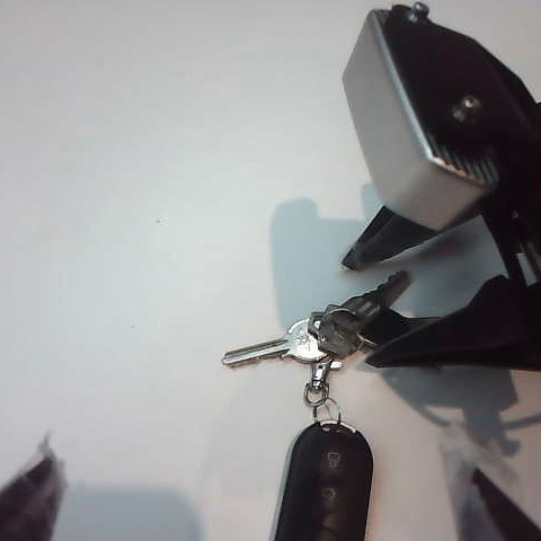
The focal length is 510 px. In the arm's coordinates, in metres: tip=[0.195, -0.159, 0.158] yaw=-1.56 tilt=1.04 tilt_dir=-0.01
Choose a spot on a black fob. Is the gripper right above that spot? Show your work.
Black fob: pixel (321, 490)
Where the gripper would land: (262, 529)
Gap right in the image ≈ 0.023 m
Gap up in the image ≈ 0.013 m
Image right, in the arm's axes = (cos(yaw), sin(yaw)) = (cos(-1.56), sin(-1.56)) = (0.011, -1.000)
Image up, in the arm's axes = (-sin(yaw), cos(yaw)) = (1.000, 0.011)
Move = gap right × image right + gap up × image up = 0.023 × (0.011, -1.000) + 0.013 × (1.000, 0.011) = (0.013, -0.023) m
New position = tip + move = (0.195, -0.159) + (0.013, -0.023) = (0.208, -0.182) m
Length of the move = √(0.013² + (-0.023)²) = 0.026 m
Lined up (within 0.02 m)? 0.026 ≥ 0.02, so no
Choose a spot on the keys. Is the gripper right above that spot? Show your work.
Keys: pixel (321, 331)
Where the gripper would land: (262, 529)
Gap right in the image ≈ 0.023 m
Gap up in the image ≈ 0.084 m
Image right, in the arm's axes = (cos(yaw), sin(yaw)) = (cos(-1.56), sin(-1.56)) = (0.011, -1.000)
Image up, in the arm's axes = (-sin(yaw), cos(yaw)) = (1.000, 0.011)
Move = gap right × image right + gap up × image up = 0.023 × (0.011, -1.000) + 0.084 × (1.000, 0.011) = (0.084, -0.022) m
New position = tip + move = (0.195, -0.159) + (0.084, -0.022) = (0.279, -0.181) m
Length of the move = √(0.084² + (-0.022)²) = 0.087 m
Lined up (within 0.02 m)? 0.087 ≥ 0.02, so no
